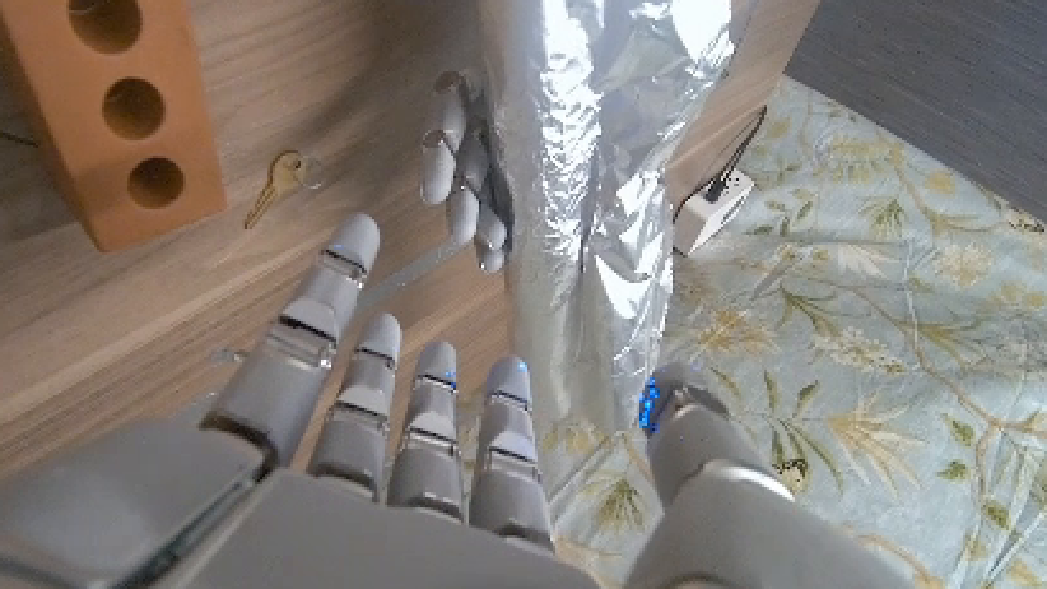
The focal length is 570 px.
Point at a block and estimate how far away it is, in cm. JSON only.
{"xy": [85, 57], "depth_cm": 17.7}
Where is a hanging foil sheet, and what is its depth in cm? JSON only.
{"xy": [607, 133], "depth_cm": 23.5}
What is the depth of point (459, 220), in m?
0.264
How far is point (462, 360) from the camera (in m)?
0.626
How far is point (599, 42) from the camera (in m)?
0.217
